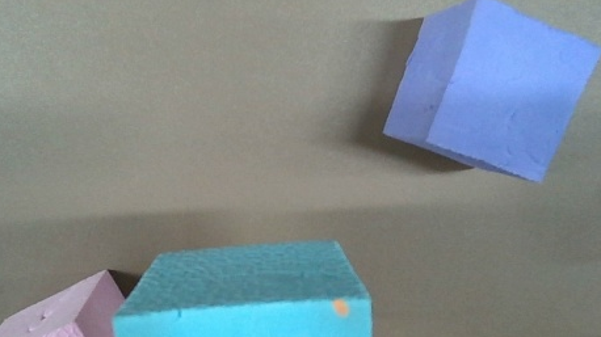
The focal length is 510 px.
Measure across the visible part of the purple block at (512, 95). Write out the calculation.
Physical span ≈ 8.1 cm
Edges: (409, 55), (569, 117)
Span in the image = √((569 − 409)² + (117 − 55)²) = 172 px
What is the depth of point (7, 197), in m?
0.255
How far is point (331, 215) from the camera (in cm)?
27.7
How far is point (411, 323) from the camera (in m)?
0.300
